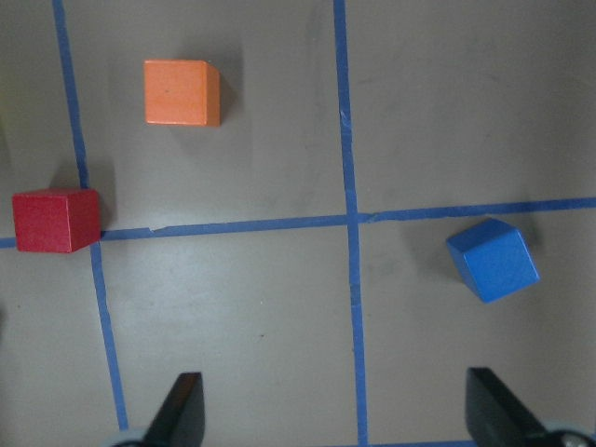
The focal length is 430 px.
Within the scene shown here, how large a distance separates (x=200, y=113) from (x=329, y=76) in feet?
0.385

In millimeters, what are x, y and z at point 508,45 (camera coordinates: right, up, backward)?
(178, 152, -367)

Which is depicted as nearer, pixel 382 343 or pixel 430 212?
pixel 430 212

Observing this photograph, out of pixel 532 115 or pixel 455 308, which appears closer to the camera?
pixel 532 115

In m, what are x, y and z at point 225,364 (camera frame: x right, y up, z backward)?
(-0.074, -0.141, -0.432)

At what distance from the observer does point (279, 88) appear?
14.96 inches

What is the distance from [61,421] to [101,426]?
4.3 centimetres

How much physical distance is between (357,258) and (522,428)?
0.977ft

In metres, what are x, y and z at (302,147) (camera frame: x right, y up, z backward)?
(0.002, 0.068, -0.389)

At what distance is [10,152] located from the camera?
39.9 cm

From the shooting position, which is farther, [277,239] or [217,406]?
[217,406]

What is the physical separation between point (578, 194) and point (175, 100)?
1.176 ft

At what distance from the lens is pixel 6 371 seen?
0.441m

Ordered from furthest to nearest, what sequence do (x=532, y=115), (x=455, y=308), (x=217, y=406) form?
(x=217, y=406) → (x=455, y=308) → (x=532, y=115)

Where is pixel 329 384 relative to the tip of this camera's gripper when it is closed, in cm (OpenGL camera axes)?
(1.7, -10.2, -27.2)

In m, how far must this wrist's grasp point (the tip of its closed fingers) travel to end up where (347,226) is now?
0.249

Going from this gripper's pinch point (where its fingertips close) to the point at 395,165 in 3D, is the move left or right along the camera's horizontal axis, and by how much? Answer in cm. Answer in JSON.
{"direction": "right", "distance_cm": 7.4}

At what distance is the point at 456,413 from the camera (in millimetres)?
433

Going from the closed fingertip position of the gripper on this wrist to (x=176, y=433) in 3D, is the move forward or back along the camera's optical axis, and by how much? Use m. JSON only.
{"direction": "back", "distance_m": 0.046}

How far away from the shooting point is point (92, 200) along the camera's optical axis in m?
0.396

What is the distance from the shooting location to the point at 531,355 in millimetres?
419

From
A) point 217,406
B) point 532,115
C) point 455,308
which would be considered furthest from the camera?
point 217,406

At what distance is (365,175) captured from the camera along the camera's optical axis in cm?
39.2

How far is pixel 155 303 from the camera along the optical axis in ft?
1.384

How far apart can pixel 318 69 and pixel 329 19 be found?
42 mm

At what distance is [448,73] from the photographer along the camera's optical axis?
37.3 cm

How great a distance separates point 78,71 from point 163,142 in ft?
0.315
